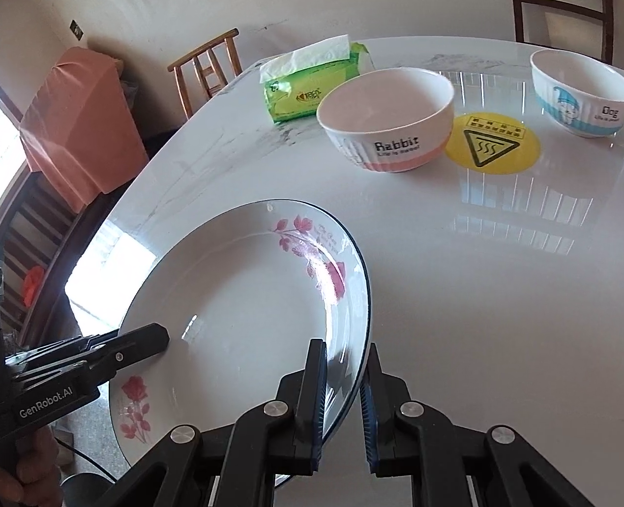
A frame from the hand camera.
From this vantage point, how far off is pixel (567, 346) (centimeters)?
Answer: 12.3 cm.
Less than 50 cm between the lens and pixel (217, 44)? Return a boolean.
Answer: False
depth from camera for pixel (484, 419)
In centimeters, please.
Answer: 12.6 cm.
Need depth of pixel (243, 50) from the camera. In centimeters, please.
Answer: 124.0 cm.
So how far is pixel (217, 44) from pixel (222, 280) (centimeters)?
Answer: 136.2 cm.
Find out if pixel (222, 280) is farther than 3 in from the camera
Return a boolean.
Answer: True
